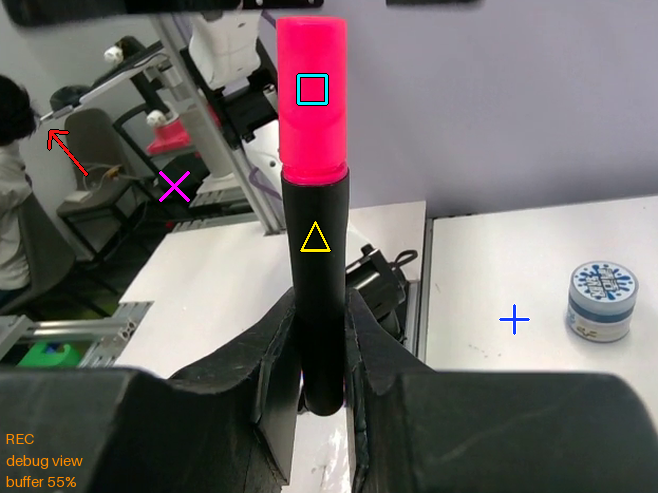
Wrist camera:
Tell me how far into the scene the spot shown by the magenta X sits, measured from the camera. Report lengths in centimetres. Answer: Approximately 163.4cm.
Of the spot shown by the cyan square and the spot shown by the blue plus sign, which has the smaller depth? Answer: The spot shown by the cyan square.
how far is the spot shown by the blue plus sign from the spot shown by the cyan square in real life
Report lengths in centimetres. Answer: About 51.6cm apart.
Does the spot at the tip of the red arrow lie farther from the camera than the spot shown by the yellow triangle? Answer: Yep
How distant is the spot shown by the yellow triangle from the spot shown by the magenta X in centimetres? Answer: roughly 166.1cm
